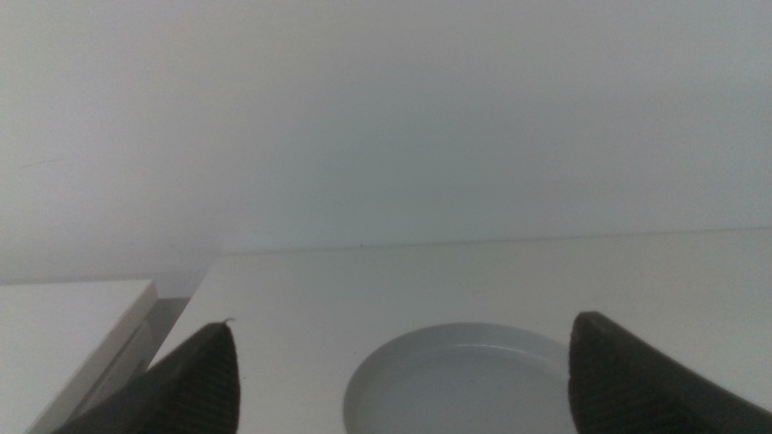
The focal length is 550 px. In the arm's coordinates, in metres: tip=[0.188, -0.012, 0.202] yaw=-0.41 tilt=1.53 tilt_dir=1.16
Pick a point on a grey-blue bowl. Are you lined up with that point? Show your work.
Grey-blue bowl: pixel (465, 380)
Where the gripper would land, going straight down: below the picture
Offset right in the picture ≈ 0.054 m
Offset up in the picture ≈ 0.239 m
Picture right, in the arm's axes = (cos(yaw), sin(yaw)) = (cos(-0.41), sin(-0.41)) = (0.917, -0.399)
Picture up, in the arm's axes = (-sin(yaw), cos(yaw)) = (0.399, 0.917)
Move = offset right × picture right + offset up × picture up = 0.054 × (0.917, -0.399) + 0.239 × (0.399, 0.917) = (0.145, 0.198) m
Goal = tip + move = (0.188, -0.012) + (0.145, 0.198) = (0.333, 0.186) m
Length of the move = √(0.145² + 0.198²) = 0.245 m
Lined up (within 0.02 m)? 0.245 ≥ 0.02, so no
